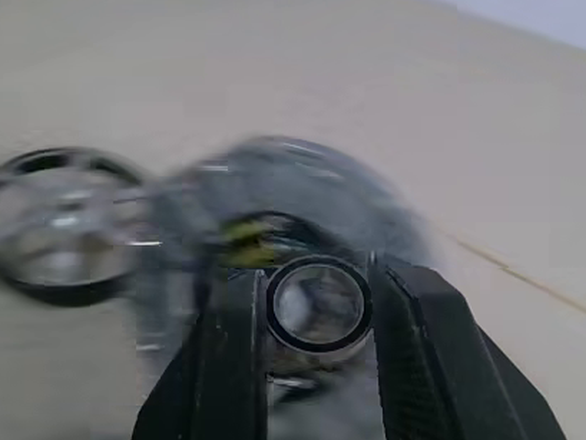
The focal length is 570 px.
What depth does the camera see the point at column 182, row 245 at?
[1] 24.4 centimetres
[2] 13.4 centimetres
2

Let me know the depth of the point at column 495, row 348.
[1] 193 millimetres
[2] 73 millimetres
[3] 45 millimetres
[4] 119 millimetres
2

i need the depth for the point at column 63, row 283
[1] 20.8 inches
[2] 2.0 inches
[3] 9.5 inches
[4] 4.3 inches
3

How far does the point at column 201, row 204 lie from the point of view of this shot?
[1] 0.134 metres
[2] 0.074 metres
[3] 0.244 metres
1

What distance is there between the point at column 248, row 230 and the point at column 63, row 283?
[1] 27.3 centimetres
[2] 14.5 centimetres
2

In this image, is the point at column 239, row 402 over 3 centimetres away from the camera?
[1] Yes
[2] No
1

